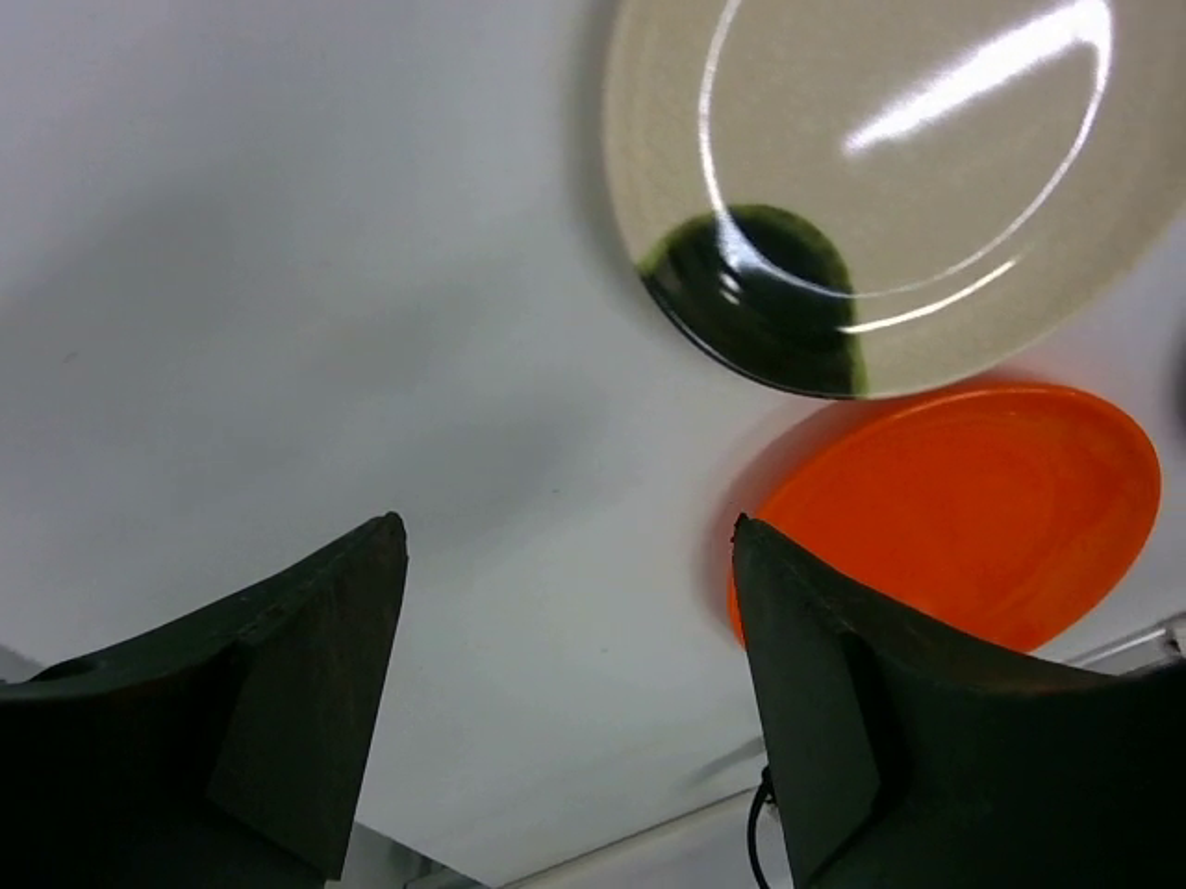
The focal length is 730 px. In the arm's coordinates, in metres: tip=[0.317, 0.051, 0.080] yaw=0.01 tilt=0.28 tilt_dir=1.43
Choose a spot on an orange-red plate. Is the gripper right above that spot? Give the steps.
Orange-red plate: at (994, 504)
Where the gripper would land: (563, 363)
Error right in the image ~ 0.150 m
Error up in the image ~ -0.062 m
Image right, in the arm's axes = (cos(yaw), sin(yaw)) = (cos(0.01), sin(0.01)) = (1.000, 0.010)
Image up, in the arm's axes = (-sin(yaw), cos(yaw)) = (-0.010, 1.000)
Move = error right * image right + error up * image up = 0.150 * (1.000, 0.010) + (-0.062) * (-0.010, 1.000) = (0.151, -0.060) m
Target = tip + move = (0.317, 0.051) + (0.151, -0.060) = (0.468, -0.009) m
Length of the move = sqrt(0.151**2 + (-0.060)**2) = 0.162 m
Lined up (within 0.02 m)? 0.162 >= 0.02, so no
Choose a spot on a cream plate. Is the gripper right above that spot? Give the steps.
Cream plate: at (871, 195)
Where the gripper would land: (563, 363)
Error right in the image ~ 0.081 m
Error up in the image ~ 0.048 m
Image right, in the arm's axes = (cos(yaw), sin(yaw)) = (cos(0.01), sin(0.01)) = (1.000, 0.010)
Image up, in the arm's axes = (-sin(yaw), cos(yaw)) = (-0.010, 1.000)
Move = error right * image right + error up * image up = 0.081 * (1.000, 0.010) + 0.048 * (-0.010, 1.000) = (0.081, 0.049) m
Target = tip + move = (0.317, 0.051) + (0.081, 0.049) = (0.398, 0.100) m
Length of the move = sqrt(0.081**2 + 0.049**2) = 0.095 m
Lined up (within 0.02 m)? 0.095 >= 0.02, so no
